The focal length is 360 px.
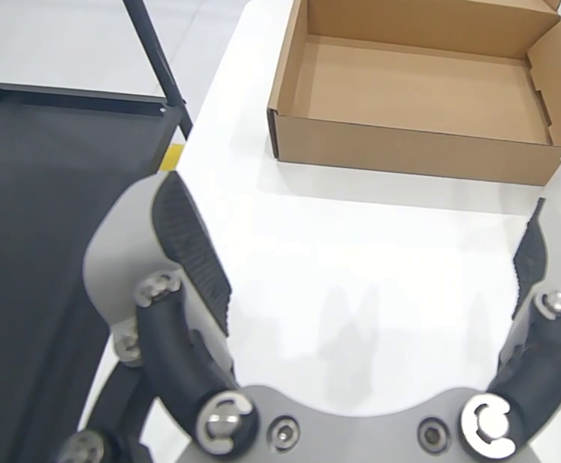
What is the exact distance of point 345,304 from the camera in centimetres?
27.8

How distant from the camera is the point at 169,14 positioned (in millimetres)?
1323

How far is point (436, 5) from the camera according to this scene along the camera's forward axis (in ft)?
1.190

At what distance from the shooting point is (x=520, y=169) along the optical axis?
11.52 inches

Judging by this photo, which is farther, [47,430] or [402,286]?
[47,430]

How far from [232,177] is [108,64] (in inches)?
45.72

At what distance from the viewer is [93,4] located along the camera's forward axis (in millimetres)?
1371

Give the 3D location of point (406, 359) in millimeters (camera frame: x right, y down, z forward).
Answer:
(90, 92, 258)

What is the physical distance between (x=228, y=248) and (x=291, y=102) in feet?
0.528

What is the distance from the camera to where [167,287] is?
9.0 centimetres

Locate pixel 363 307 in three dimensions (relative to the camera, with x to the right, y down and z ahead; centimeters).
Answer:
(6.3, 5.8, 27.6)

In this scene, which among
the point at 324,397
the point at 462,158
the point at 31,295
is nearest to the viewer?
the point at 324,397

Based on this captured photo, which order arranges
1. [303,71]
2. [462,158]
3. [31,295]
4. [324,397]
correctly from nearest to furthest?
[324,397] → [462,158] → [303,71] → [31,295]

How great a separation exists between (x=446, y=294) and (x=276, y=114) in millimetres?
196

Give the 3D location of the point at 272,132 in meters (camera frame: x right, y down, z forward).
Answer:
(-0.007, -0.083, 0.299)

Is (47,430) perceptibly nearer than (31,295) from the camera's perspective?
Yes

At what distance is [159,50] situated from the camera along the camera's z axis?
52.5cm

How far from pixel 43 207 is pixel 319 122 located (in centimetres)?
46.8

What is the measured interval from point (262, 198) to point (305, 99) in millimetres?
131

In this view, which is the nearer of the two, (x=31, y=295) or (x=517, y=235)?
(x=517, y=235)

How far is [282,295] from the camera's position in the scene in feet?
0.933

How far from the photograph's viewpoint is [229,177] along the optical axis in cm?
33.2

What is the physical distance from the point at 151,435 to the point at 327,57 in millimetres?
391
